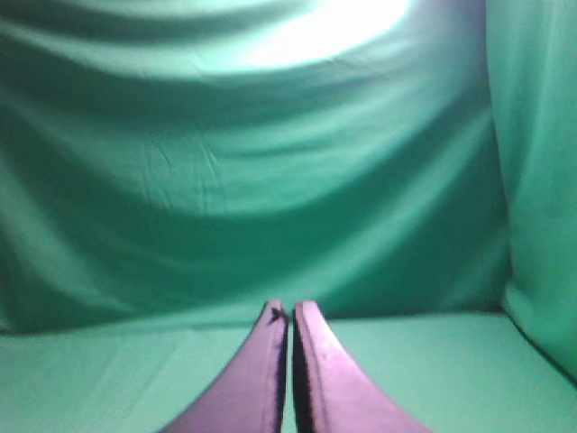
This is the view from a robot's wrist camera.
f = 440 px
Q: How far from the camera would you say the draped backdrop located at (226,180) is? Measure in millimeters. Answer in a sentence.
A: As far as I can tell, the draped backdrop located at (226,180) is 704 mm from the camera.
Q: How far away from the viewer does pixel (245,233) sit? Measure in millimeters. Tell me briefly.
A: In camera coordinates, pixel (245,233) has a depth of 737 mm.
